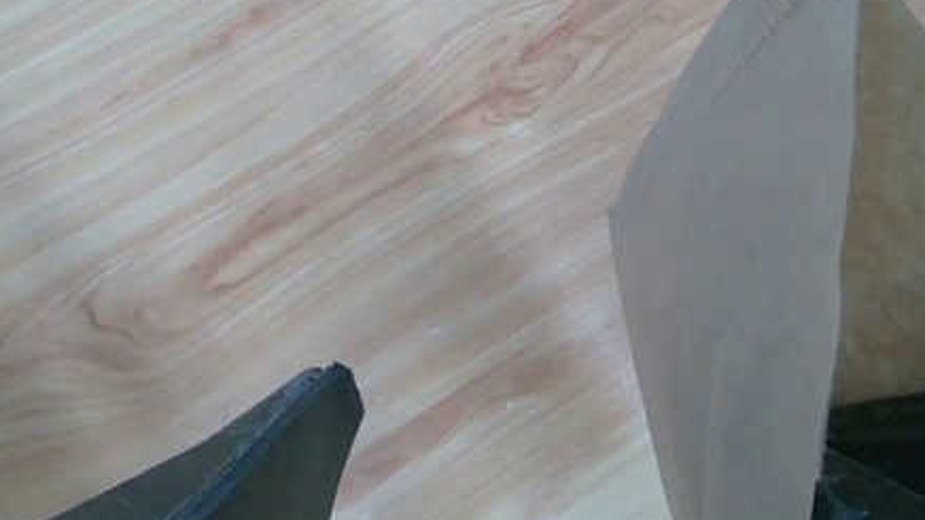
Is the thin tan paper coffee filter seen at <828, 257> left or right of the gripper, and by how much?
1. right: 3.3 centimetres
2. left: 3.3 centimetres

1

